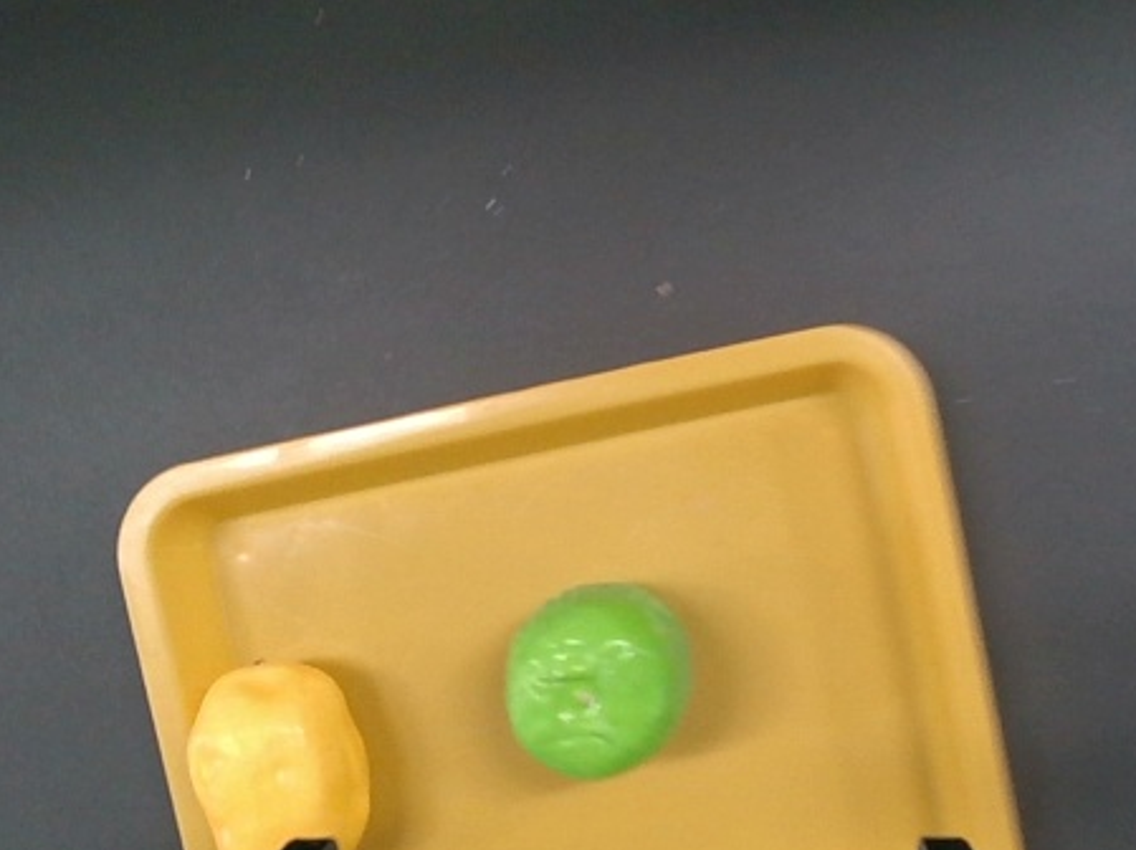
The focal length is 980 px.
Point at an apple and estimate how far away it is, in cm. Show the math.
Position in the image: (593, 676)
Edges: (598, 585), (598, 777)
Size in the image = 777 - 585 = 192 px
Real size ≈ 7.0 cm
Distance from the camera = focal length × real size / size in the image = 980 × 7.0 / 192 = 35.7 cm
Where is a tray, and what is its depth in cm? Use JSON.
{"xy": [871, 575], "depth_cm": 40.6}
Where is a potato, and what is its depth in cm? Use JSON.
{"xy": [282, 775], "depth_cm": 35.3}
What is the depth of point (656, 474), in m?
0.407
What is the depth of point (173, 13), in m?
0.404
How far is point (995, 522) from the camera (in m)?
0.406
